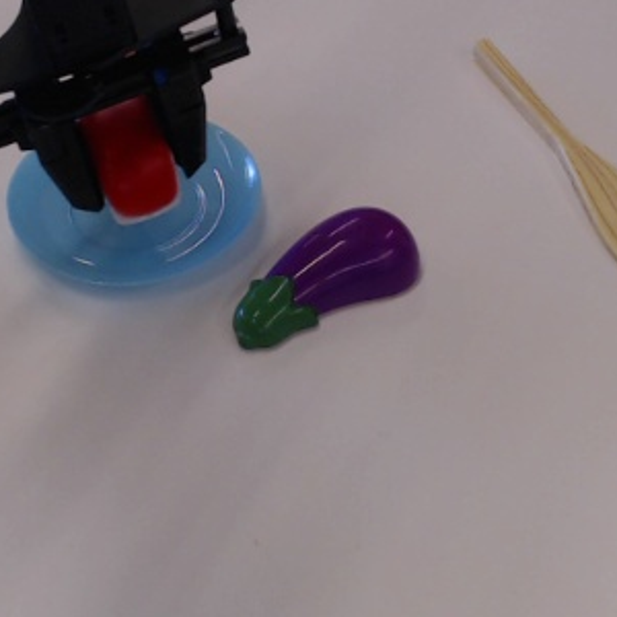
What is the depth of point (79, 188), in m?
0.439
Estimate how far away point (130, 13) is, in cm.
41.2
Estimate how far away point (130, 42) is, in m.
0.402
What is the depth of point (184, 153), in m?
0.446
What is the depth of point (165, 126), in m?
0.457
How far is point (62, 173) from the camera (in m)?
0.430
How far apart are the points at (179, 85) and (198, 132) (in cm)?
2.5
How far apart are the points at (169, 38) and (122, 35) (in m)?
0.024
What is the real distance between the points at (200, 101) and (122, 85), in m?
0.027
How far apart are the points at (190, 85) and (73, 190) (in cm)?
5.7
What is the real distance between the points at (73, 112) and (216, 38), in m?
0.055
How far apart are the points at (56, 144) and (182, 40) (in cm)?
5.5
